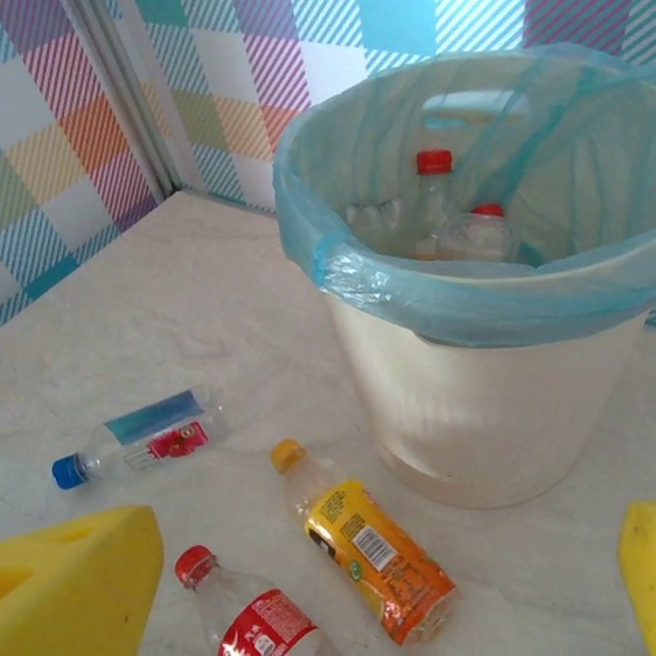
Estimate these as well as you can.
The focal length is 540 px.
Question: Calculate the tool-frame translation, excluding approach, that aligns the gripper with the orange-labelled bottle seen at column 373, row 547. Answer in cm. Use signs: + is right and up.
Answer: (-1, -26)

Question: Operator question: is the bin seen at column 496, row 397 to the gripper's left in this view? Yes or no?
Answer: no

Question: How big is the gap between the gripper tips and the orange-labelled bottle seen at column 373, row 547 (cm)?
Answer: 34

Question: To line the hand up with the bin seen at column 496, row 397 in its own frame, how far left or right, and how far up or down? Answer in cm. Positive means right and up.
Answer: (7, -11)

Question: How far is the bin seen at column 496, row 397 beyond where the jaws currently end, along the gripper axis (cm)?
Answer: 21

